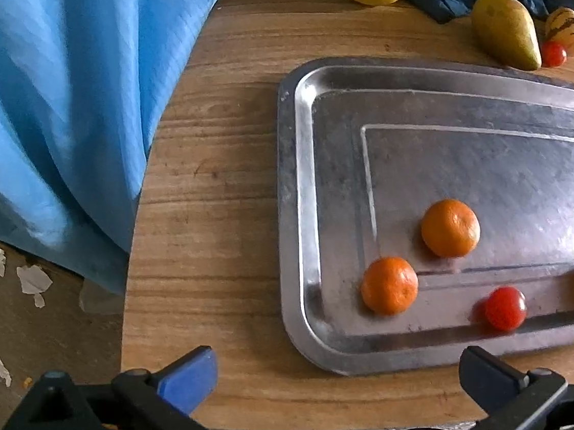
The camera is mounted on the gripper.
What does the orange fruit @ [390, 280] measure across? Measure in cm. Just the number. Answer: 2.9
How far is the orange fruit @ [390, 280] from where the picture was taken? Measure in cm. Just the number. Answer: 18.4
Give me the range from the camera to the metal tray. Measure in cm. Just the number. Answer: 23.6
